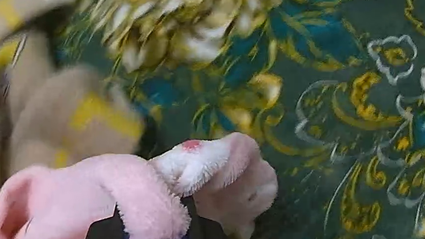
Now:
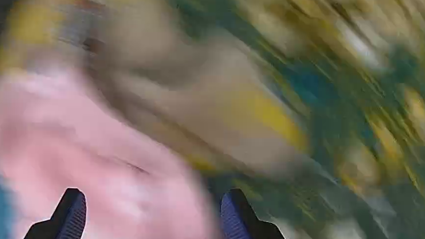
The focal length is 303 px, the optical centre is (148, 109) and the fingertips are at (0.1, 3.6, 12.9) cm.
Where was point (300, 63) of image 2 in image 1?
[148, 72]
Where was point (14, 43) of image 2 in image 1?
out of view
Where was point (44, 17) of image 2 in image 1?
out of view
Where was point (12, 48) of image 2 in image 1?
out of view
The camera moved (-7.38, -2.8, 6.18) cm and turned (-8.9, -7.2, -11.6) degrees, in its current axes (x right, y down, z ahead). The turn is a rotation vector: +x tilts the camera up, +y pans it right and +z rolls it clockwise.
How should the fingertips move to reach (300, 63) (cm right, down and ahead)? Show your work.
Match in image 1: (148, 72)
Lens distortion: too large to triangulate
Depth ≈ 24.4 cm
Right of the camera ≈ 13.7 cm
Down from the camera ≈ -4.1 cm
Offset = (right, down, depth) - fingertips = (13.7, -4.1, 24.4) - (0.1, 3.6, 12.9) = (13.6, -7.7, 11.5) cm
If I closed now, would that point be between the fingertips? no
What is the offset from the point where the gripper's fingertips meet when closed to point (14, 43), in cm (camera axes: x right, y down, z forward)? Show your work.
Match in image 1: out of view, so can't triangulate
Depth ≈ 31.6 cm
Right of the camera ≈ -15.2 cm
Down from the camera ≈ -7.6 cm
Offset = (right, down, depth) - fingertips = (-15.2, -7.6, 31.6) - (0.1, 3.6, 12.9) = (-15.3, -11.2, 18.7) cm
If I closed now, would that point be between the fingertips? no
